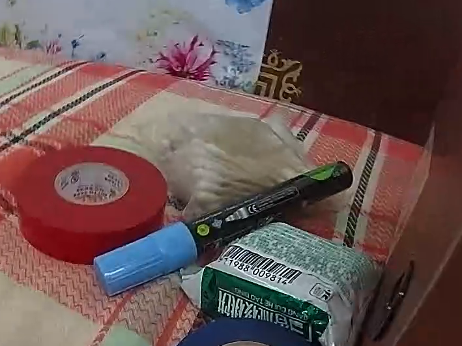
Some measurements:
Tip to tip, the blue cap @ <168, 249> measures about 4.3 centimeters.
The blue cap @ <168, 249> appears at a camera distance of 19.9 centimeters.
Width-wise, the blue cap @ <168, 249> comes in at 1.8 centimeters.
